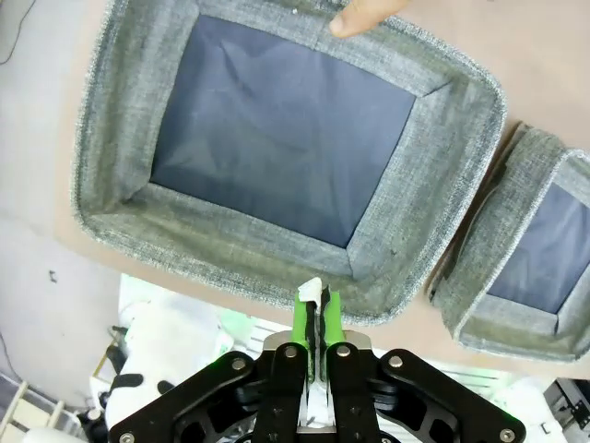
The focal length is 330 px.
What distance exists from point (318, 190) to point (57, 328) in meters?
2.030

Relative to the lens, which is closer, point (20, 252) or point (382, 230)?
point (382, 230)

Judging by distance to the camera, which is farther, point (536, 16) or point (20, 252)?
point (20, 252)

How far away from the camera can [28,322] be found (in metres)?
1.577

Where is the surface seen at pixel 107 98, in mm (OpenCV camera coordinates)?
(-190, -127, 276)

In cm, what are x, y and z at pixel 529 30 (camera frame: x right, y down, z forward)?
(28.1, -23.7, 28.4)

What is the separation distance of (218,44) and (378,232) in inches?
10.46

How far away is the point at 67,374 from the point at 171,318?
6.577 feet

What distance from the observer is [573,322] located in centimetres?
39.0

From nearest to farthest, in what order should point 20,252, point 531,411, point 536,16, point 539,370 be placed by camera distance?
1. point 536,16
2. point 539,370
3. point 531,411
4. point 20,252

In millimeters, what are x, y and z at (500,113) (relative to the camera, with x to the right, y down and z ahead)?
(185, -104, 256)

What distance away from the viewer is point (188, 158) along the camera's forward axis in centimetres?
34.1

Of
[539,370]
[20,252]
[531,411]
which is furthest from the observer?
[20,252]

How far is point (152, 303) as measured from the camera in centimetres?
55.3

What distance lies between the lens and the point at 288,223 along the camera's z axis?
37.1 centimetres

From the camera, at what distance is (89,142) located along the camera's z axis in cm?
27.5

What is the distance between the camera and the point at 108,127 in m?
0.300

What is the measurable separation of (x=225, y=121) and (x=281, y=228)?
0.132 metres

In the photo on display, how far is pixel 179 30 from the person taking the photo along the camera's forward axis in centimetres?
28.5

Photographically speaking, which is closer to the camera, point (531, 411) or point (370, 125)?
point (370, 125)

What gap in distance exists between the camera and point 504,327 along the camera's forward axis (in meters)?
0.403

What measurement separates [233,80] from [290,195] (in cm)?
13.5

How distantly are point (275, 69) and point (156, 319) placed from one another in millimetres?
437
